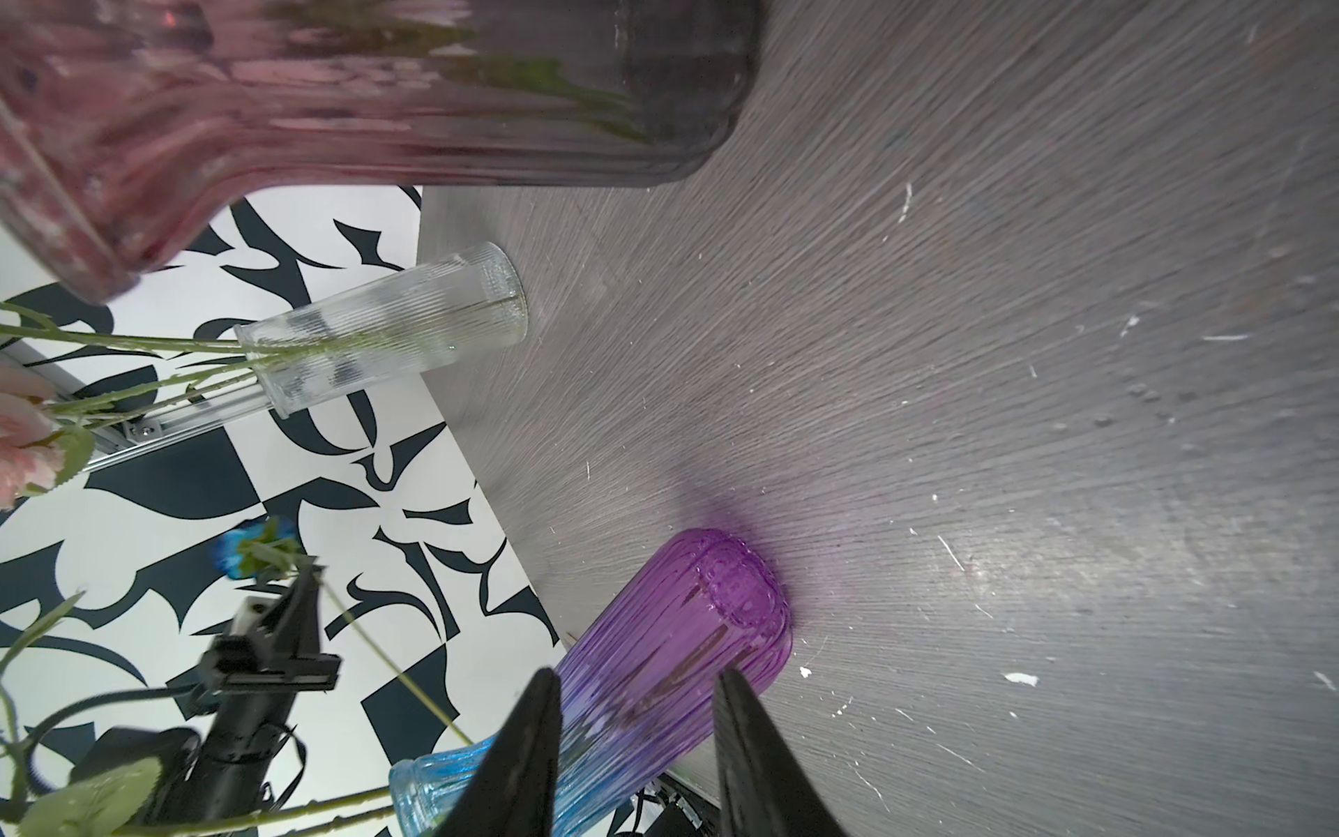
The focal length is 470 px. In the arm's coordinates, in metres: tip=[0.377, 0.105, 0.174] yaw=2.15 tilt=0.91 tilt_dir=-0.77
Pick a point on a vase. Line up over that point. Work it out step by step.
Vase: pixel (653, 689)
Going straight down, the gripper lands at: (968, 399)
Error right in the picture ≈ -0.056 m
Error up in the picture ≈ -0.168 m
Picture right, in the arm's axes = (cos(yaw), sin(yaw)) = (cos(2.15), sin(2.15)) = (-0.547, 0.837)
Picture up, in the arm's axes = (-sin(yaw), cos(yaw)) = (-0.837, -0.547)
Move = error right × picture right + error up × picture up = -0.056 × (-0.547, 0.837) + (-0.168) × (-0.837, -0.547) = (0.171, 0.045) m
New position = tip + move = (0.377, 0.105) + (0.171, 0.045) = (0.548, 0.150) m
Distance to move = √(0.171² + 0.045²) = 0.177 m
Already lined up (within 0.02 m)? 0.177 ≥ 0.02, so no
